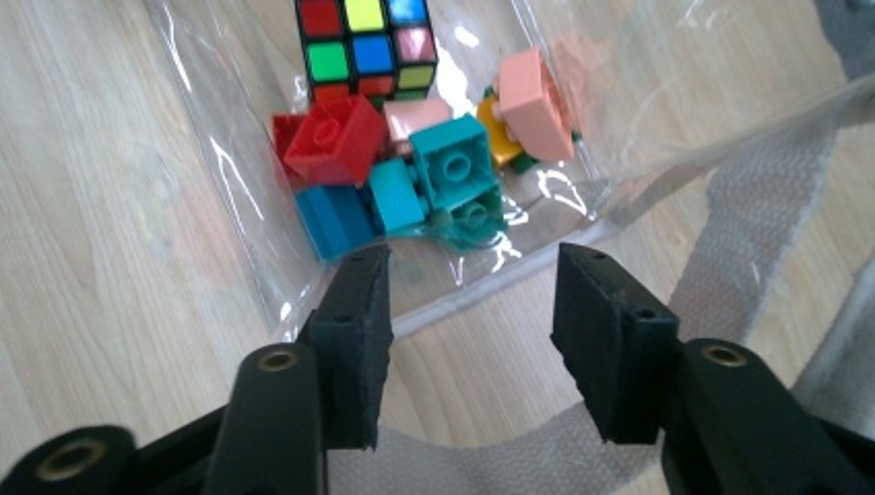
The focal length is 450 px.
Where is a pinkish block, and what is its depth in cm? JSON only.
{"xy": [533, 108], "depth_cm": 19.1}
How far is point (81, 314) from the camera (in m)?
0.205
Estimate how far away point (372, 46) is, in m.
0.186
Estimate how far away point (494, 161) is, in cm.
22.1
